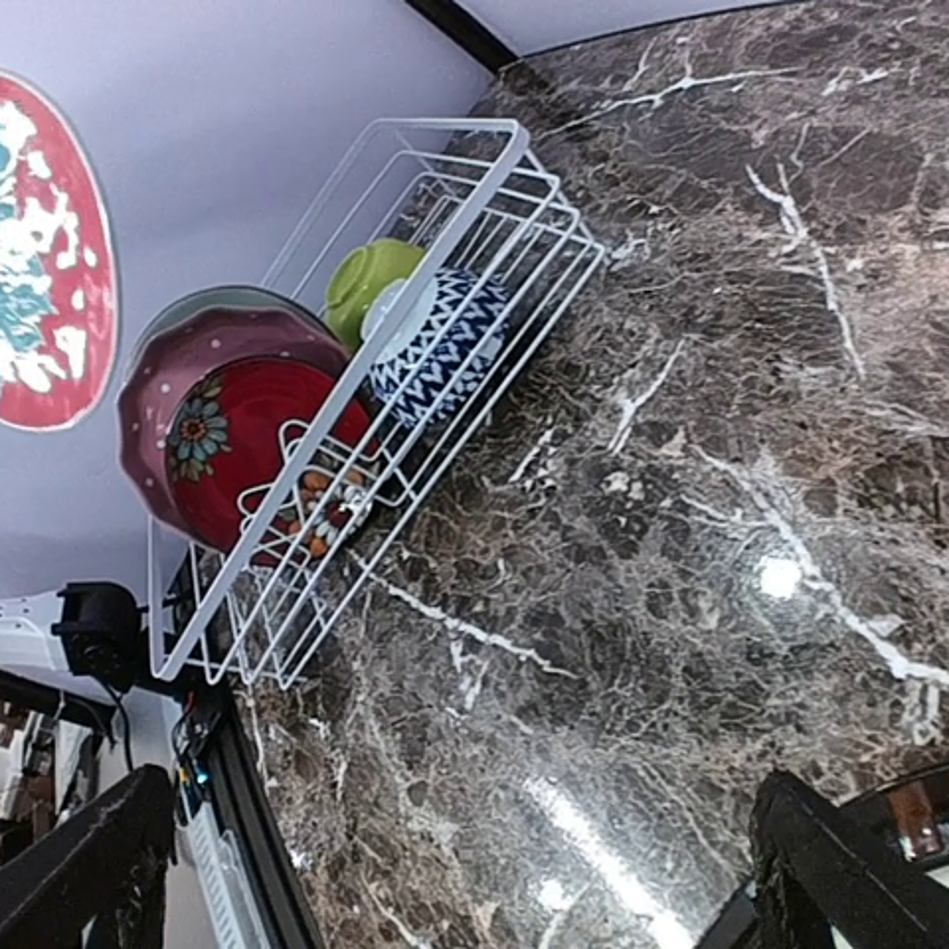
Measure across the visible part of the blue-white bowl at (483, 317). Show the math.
Real size ≈ 10.0 cm
Edges: (398, 419), (481, 287)
Size in the image = √((481 − 398)² + (419 − 287)²) = 156 px
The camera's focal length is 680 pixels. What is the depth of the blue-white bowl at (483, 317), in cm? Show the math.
Distance from the camera = focal length × real size / size in the image = 680 × 10.0 / 156 = 43.6 cm
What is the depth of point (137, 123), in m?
0.60
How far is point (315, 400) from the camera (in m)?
0.46
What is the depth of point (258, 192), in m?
0.69
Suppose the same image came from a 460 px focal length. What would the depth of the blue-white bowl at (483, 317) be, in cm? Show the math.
Distance from the camera = focal length × real size / size in the image = 460 × 10.0 / 156 = 29.5 cm
